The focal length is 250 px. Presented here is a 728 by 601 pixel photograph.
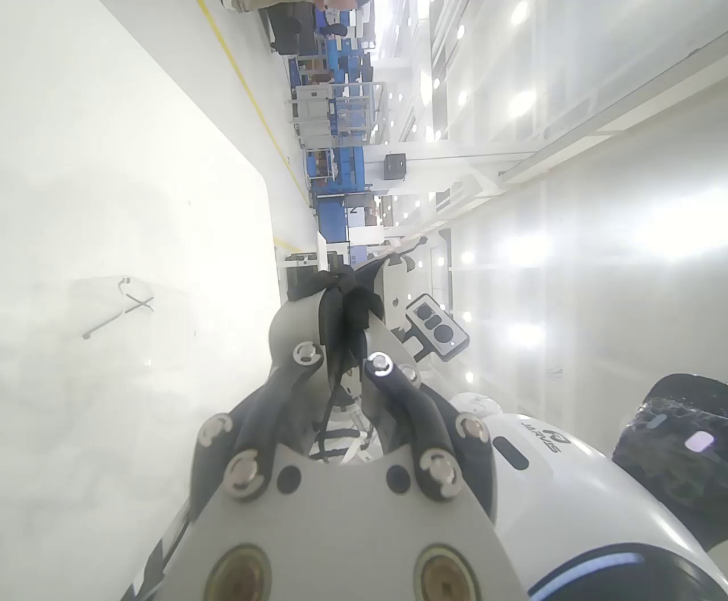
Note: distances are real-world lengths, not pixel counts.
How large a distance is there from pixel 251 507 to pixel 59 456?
272 mm

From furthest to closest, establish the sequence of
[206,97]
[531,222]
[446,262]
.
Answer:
1. [446,262]
2. [531,222]
3. [206,97]

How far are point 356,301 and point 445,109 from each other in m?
6.53

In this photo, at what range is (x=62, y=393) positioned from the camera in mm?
211

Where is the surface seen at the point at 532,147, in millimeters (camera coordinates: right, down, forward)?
(2928, -2427, 4077)

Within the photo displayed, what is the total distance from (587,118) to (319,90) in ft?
12.96

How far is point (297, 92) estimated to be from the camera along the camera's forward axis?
434.5cm

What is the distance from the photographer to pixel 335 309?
122 millimetres

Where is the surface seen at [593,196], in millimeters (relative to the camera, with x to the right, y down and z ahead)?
(3281, -1372, 3425)

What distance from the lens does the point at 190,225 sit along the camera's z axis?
1.326 ft

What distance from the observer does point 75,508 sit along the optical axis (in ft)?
0.70

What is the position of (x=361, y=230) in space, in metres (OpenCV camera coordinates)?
(0.274, -1.650, 6.168)

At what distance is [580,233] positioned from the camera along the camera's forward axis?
11.930 ft

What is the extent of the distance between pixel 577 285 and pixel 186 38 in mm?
5070

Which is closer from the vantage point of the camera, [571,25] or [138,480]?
[138,480]

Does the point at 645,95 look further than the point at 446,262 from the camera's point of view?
No

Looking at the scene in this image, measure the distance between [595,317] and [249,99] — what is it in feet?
16.70

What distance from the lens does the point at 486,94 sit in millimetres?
4419

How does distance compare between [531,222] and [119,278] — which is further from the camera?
[531,222]

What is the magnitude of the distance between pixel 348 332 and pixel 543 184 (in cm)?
536.5

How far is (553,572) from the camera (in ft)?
0.96

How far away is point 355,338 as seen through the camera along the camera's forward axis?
0.12 metres

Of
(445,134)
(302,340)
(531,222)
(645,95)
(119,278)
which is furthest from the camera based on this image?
(445,134)
